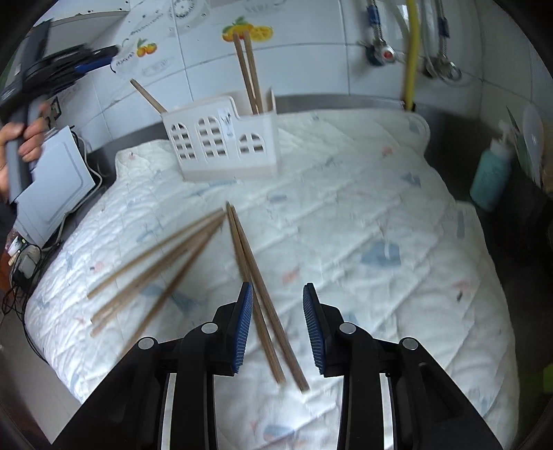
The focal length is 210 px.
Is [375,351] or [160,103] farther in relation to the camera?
[160,103]

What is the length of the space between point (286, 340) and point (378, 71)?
451mm

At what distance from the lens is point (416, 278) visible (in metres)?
0.171

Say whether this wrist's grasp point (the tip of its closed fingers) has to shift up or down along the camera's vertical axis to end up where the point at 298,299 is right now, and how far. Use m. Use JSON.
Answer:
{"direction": "down", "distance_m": 0.020}

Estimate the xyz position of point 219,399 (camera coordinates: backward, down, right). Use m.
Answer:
(-0.123, 0.126, -0.043)

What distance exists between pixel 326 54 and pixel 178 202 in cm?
38.0

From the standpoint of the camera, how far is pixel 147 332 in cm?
16.8

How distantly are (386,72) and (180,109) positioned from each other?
37.5 centimetres

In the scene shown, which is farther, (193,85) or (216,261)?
(193,85)

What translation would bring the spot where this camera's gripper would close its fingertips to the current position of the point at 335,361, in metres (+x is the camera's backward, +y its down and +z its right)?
(0.064, 0.009, 0.020)

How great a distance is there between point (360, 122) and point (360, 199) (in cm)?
17.8

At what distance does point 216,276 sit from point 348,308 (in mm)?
132

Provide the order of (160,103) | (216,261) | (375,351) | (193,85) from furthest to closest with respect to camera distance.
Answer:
(160,103) → (193,85) → (216,261) → (375,351)

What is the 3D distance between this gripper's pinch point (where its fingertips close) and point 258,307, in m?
0.057

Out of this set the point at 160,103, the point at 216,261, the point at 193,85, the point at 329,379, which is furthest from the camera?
the point at 160,103

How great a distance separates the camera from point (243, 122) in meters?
0.275

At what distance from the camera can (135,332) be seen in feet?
0.548

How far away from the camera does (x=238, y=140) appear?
29.8 cm

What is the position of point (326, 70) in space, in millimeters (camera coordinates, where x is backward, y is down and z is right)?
(-303, -309, 95)

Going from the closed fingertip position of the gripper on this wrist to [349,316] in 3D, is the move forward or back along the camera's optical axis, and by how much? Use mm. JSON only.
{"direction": "forward", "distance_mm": 32}

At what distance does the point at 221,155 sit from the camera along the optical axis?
0.319 m

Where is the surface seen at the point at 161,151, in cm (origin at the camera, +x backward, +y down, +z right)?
(-43.8, -20.5, -28.1)

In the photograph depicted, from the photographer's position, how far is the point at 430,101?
0.278m

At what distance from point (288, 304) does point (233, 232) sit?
114mm

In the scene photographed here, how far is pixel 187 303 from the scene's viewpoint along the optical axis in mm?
190

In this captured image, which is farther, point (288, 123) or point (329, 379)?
point (288, 123)

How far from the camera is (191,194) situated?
335 millimetres
